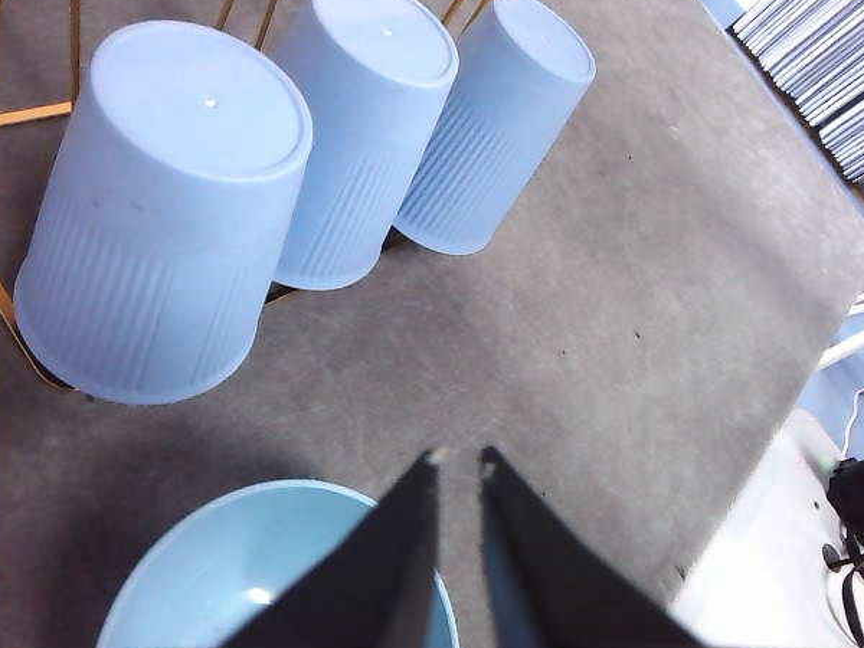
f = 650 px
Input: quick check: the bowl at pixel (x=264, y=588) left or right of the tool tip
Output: Left.
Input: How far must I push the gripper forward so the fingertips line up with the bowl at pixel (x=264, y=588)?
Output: 3.8 inches.
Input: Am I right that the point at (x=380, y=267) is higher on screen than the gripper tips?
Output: Yes.
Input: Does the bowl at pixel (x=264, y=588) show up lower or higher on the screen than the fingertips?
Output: Lower.
